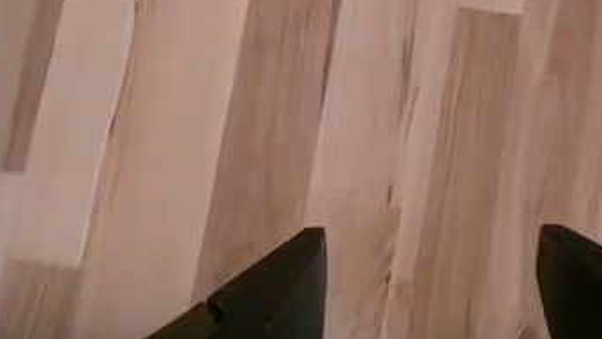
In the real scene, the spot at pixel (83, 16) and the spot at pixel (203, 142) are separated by 0.085 meters, point to point.
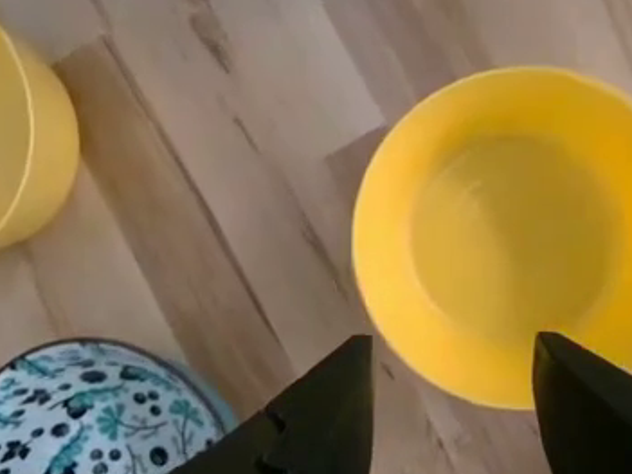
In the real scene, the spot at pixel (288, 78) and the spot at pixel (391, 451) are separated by 0.172 meters, point to point.
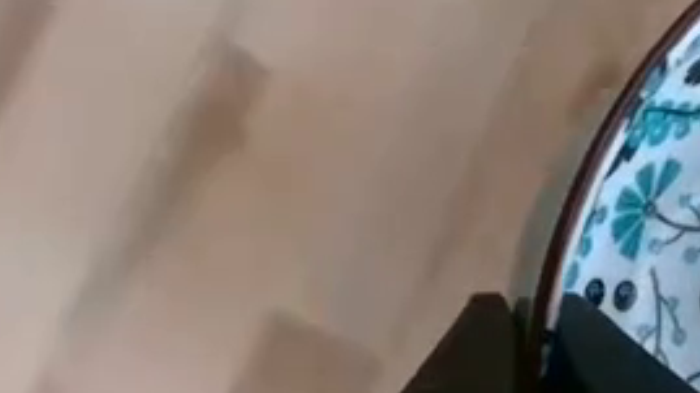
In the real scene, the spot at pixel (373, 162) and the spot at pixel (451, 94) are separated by 0.031 meters, point to point.
